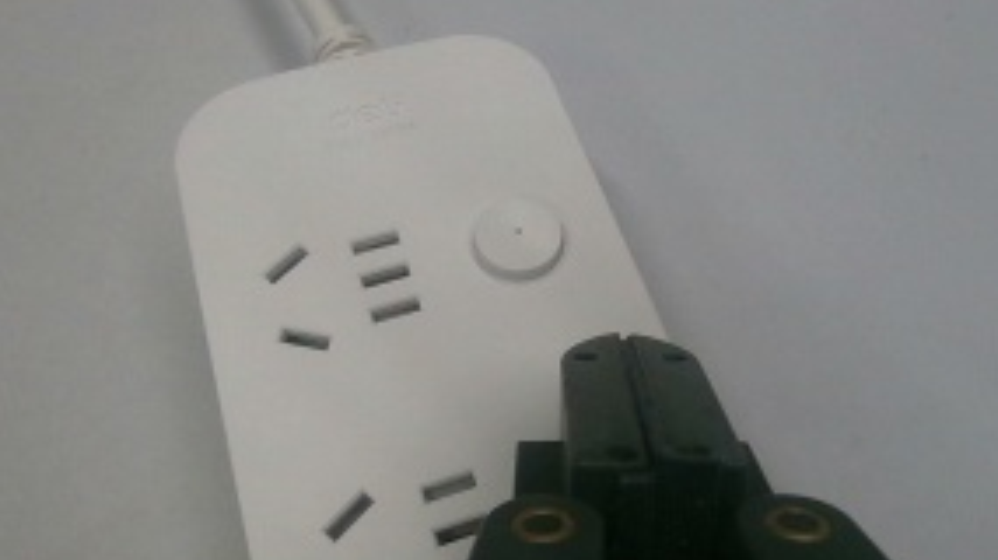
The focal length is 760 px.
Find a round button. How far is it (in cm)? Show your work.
Pixel: (520, 243)
Edge pixels: (474, 238), (562, 238)
Apparent size = 562 − 474 = 88 px
Real size ≈ 1.4 cm
Distance = focal length × real size / apparent size = 760 × 1.4 / 88 = 12.1 cm
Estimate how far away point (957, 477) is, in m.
0.145
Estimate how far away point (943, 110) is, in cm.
18.2
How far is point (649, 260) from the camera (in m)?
0.161
